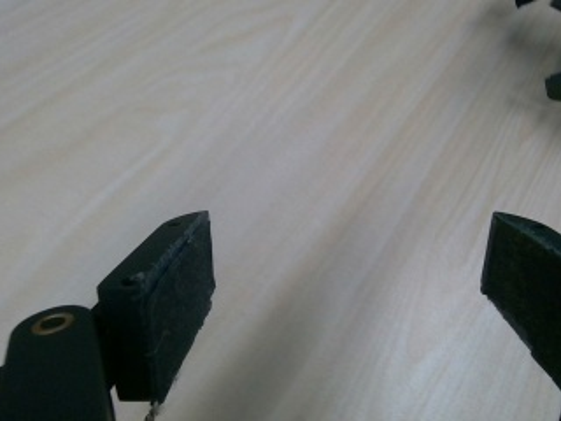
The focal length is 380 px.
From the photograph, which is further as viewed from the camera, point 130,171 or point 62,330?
point 130,171

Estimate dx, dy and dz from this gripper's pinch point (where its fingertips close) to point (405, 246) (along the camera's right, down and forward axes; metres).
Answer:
(0.044, 0.011, 0.076)

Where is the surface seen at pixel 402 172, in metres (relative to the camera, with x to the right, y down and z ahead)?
(0.069, -0.021, 0.208)

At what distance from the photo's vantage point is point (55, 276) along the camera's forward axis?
0.546 ft

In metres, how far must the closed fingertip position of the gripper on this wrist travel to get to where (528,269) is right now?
0.05

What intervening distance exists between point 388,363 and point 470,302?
54mm

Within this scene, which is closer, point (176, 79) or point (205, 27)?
point (176, 79)

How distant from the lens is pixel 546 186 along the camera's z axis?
0.22m

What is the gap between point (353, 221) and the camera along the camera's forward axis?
0.19 m

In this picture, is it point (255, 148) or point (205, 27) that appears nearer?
point (255, 148)

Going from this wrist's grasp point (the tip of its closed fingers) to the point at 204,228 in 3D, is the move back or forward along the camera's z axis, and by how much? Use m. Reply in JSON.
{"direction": "back", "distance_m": 0.019}

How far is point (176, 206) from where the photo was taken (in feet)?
0.61

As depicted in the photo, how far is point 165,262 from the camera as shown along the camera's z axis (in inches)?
3.00

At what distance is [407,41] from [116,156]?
0.20m

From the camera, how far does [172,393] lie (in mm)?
152

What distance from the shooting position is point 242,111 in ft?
0.70

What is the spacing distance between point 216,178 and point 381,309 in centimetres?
10.2

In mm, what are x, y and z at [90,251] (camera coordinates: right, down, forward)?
(-82, 18, 172)

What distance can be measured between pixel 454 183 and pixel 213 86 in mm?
148

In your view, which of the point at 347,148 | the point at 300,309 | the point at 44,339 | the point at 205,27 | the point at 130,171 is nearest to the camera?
the point at 44,339

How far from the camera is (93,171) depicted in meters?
0.19

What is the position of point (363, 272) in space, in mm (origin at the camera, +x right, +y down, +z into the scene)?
(40, 30, 180)

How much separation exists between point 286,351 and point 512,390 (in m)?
0.10

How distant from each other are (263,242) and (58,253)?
3.43 inches

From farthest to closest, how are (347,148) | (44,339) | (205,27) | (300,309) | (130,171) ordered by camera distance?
(205,27)
(347,148)
(130,171)
(300,309)
(44,339)

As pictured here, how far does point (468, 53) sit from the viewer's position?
261 millimetres

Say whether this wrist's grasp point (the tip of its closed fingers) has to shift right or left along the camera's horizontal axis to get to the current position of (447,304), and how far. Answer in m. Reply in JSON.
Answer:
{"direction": "right", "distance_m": 0.061}
